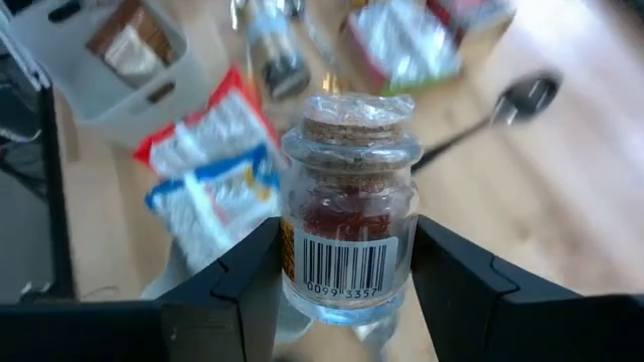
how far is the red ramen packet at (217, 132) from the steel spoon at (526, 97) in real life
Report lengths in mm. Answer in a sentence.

The red ramen packet at (217, 132) lies at a distance from the steel spoon at (526, 97) of about 324 mm.

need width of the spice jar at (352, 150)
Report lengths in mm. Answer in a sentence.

The estimated width of the spice jar at (352, 150) is 35 mm.

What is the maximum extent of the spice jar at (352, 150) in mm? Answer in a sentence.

The longest measurement of the spice jar at (352, 150) is around 63 mm.

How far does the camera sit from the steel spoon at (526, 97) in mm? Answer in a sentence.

From the lens, the steel spoon at (526, 97) is about 354 mm away.

